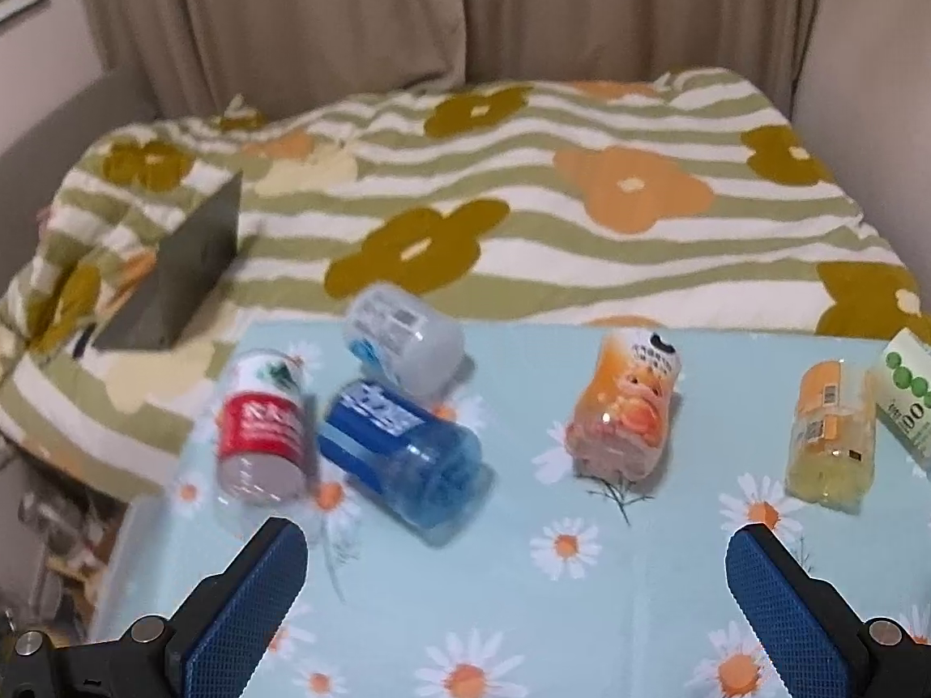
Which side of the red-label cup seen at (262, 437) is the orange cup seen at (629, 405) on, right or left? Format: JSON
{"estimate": "right"}
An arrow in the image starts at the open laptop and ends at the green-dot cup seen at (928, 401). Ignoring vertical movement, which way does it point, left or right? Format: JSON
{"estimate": "right"}
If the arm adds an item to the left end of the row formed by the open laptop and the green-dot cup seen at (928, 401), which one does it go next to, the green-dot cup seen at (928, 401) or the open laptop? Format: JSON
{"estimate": "the open laptop"}
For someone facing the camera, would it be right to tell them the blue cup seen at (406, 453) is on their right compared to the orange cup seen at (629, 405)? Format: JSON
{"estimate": "yes"}
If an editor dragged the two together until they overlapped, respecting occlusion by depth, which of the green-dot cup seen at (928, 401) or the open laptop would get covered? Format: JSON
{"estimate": "the open laptop"}
